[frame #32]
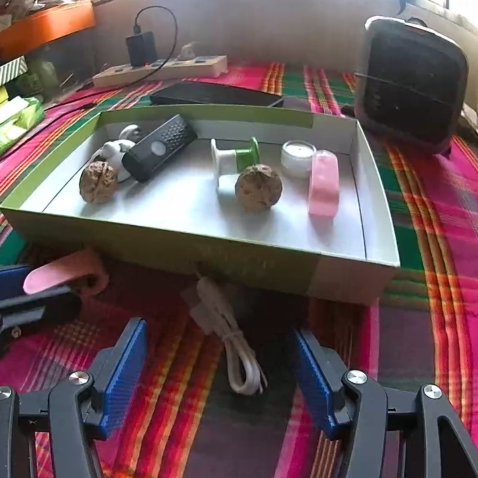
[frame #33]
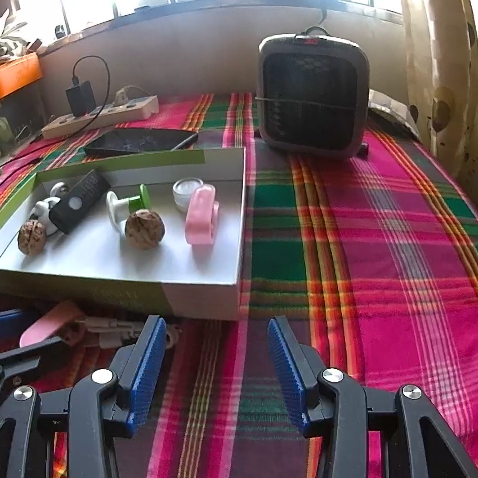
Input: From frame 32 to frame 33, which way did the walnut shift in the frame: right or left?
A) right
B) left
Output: B)
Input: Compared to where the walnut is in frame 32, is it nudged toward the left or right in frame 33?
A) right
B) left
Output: B)
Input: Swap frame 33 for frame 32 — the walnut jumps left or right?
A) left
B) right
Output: B)
